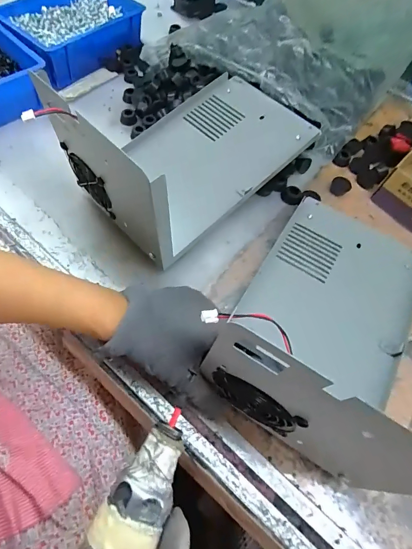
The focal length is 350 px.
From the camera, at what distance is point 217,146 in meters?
0.45

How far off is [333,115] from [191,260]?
283mm

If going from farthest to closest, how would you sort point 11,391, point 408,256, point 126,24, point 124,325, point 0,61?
point 126,24, point 0,61, point 408,256, point 11,391, point 124,325

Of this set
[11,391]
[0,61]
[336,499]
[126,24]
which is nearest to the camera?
[336,499]

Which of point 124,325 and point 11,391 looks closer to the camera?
point 124,325

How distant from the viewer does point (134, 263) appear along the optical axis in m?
0.39

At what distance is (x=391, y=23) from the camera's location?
0.63 m

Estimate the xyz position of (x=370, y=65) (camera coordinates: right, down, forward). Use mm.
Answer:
(266, -343, 600)

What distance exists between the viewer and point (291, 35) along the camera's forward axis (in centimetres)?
51.0

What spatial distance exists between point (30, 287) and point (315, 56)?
48.6 cm

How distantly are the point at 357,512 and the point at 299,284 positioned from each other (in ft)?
0.67

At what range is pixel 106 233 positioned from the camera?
40.7cm

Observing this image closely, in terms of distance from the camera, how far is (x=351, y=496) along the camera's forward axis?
0.32m

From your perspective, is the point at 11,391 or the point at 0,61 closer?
the point at 11,391

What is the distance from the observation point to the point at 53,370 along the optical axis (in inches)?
16.85

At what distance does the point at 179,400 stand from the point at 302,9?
2.228 ft

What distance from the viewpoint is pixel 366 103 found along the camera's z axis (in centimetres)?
51.3

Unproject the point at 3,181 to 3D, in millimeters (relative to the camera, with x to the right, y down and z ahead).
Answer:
(-255, -117, 416)

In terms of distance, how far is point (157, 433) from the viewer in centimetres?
22.7

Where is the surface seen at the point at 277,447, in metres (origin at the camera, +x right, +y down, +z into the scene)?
(0.062, 0.154, 0.332)

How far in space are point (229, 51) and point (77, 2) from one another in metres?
0.30

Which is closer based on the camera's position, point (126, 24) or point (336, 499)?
point (336, 499)

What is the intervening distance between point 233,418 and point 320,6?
2.290 ft
